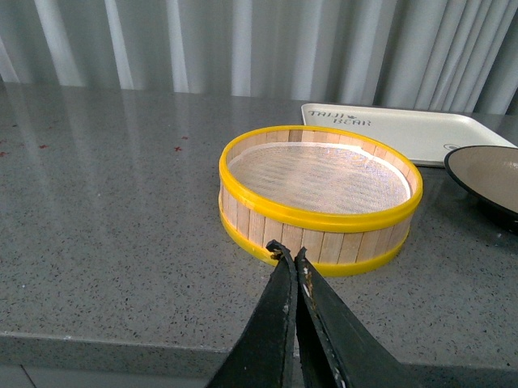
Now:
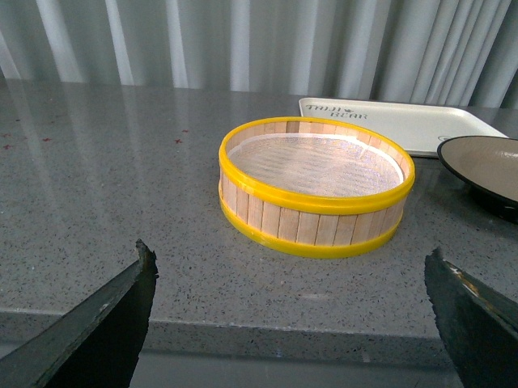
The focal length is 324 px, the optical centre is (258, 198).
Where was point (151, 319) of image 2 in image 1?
[146, 344]
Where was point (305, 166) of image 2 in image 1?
[308, 177]
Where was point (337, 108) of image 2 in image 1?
[340, 114]
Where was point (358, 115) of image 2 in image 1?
[362, 122]
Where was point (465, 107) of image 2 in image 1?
[470, 113]
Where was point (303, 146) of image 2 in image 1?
[306, 156]
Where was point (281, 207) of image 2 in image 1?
[283, 223]
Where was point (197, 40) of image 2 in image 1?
[198, 44]
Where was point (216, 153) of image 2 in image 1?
[216, 162]
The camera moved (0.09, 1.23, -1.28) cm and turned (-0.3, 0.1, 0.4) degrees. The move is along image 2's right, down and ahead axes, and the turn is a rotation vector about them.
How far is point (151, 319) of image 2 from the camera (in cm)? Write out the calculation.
Same point in image 1: (146, 344)
Lens distortion: small
Corrected for the turn = (146, 344) rotated by (0.3, -0.1, -0.4) degrees = (147, 343)
Shift in y = 343 − 319 = 24 px
Pixels from centre = 343 − 198 = 145 px
Depth = (focal length × move down − pixels from centre × move ahead) / shift = (324 × 1.23 − 145 × (-1.28)) / 24 = (398.52 − (-185.6)) / 24 = 584.12 / 24 = 24.3 cm
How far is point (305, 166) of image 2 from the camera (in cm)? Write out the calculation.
Same point in image 1: (308, 177)
Lens distortion: small
Corrected for the turn = (308, 177) rotated by (0.3, -0.1, -0.4) degrees = (307, 175)
Shift in y = 175 − 166 = 9 px, too small to triangulate
Depth by eye ≈ 41.5 cm
